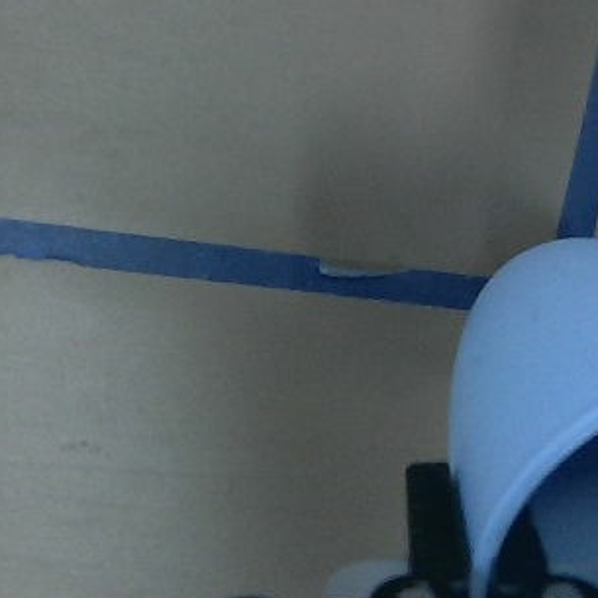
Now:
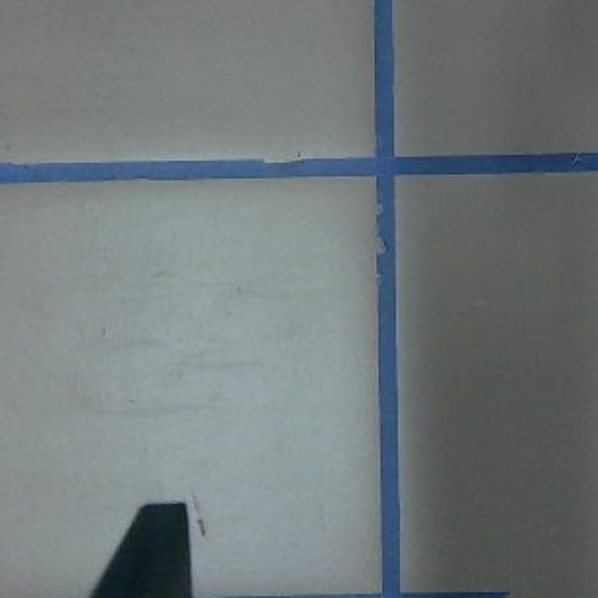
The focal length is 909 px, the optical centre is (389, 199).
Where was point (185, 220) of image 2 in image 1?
[143, 353]
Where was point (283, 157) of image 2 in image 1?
[365, 260]
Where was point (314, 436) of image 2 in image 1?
out of view
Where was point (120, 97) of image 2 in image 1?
[32, 83]
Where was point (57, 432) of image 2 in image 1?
out of view
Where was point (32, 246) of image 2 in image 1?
out of view
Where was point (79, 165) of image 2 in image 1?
out of view
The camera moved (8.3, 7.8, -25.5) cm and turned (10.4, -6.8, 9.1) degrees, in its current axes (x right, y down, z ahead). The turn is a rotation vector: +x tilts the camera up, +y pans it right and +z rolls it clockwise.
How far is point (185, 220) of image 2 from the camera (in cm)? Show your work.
Same point in image 1: (143, 353)
Lens distortion: small
Corrected for the turn = (143, 353) rotated by (-10.4, 6.8, -9.1) degrees = (287, 554)
Disparity in y = 554 - 220 = 334 px
Pixels from centre = 554 - 199 = 355 px
Depth = (focal length × move down - pixels from centre × move ahead) / disparity = (909 × 7.8 - 355 × (-25.5)) / 334 = (7090.2 - (-9052.5)) / 334 = 16142.7 / 334 = 48.3 cm
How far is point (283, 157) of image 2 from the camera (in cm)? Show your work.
Same point in image 1: (365, 260)
Lens distortion: small
Corrected for the turn = (365, 260) rotated by (-10.4, 6.8, -9.1) degrees = (498, 424)
Disparity in y = 424 - 157 = 267 px
Pixels from centre = 424 - 199 = 225 px
Depth = (focal length × move down - pixels from centre × move ahead) / disparity = (909 × 7.8 - 225 × (-25.5)) / 267 = (7090.2 - (-5737.5)) / 267 = 12827.7 / 267 = 48.0 cm
